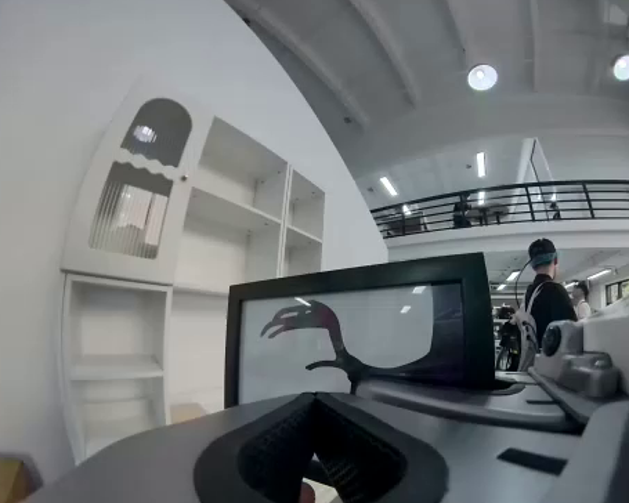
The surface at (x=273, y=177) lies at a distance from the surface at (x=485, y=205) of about 5.165 m.
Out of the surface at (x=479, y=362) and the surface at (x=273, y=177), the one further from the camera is the surface at (x=273, y=177).
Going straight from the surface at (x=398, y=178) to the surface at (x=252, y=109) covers 4.649 m.
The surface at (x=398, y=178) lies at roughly 5.003 m from the camera.
